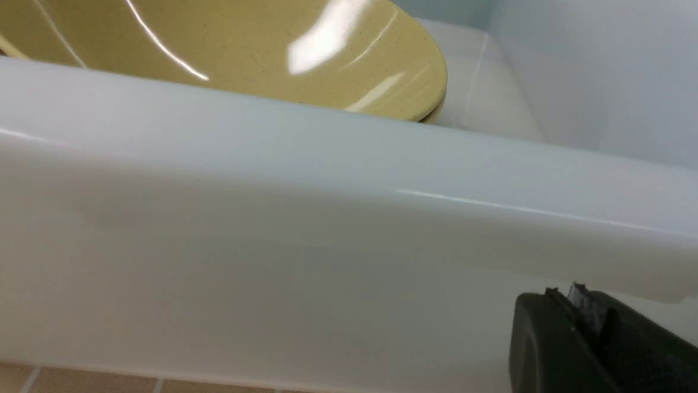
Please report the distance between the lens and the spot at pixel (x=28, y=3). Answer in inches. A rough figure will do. 9 in.
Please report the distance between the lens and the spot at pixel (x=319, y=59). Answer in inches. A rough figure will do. 13 in.
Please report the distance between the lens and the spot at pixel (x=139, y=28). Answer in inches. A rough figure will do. 12 in.
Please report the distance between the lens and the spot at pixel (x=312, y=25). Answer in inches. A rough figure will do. 14 in.
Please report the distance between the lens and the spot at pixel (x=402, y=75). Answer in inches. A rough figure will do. 12 in.
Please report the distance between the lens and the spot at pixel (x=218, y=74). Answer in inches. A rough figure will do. 13 in.
